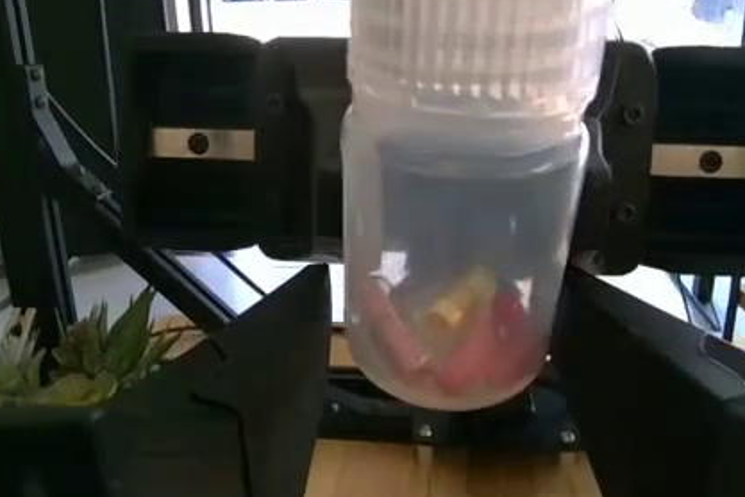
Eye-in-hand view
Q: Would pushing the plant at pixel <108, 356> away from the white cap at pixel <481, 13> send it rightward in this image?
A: no
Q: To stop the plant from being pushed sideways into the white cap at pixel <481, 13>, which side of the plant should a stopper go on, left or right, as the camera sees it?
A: right
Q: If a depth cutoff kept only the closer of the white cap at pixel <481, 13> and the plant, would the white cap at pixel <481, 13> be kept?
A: yes
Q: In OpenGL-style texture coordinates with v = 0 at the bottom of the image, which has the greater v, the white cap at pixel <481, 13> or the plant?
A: the white cap
